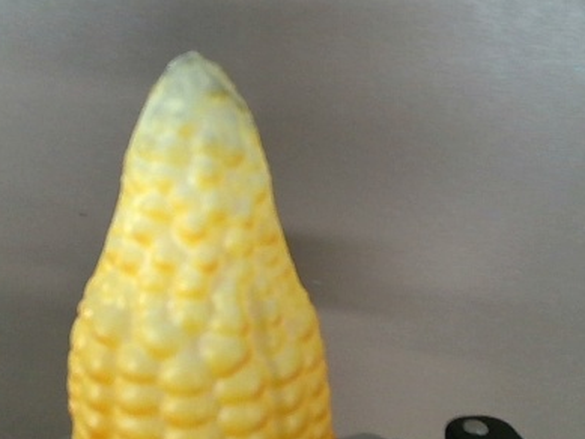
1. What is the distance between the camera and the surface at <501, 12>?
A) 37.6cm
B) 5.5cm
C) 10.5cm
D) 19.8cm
D)
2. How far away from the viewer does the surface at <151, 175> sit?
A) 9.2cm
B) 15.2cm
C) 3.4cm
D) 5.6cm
A)
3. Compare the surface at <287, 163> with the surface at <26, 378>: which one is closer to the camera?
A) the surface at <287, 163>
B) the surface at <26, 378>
A)
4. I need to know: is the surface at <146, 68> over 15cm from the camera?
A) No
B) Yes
B)
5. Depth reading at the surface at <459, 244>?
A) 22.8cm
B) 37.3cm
A)
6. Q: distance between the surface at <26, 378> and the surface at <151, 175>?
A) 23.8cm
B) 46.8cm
A)
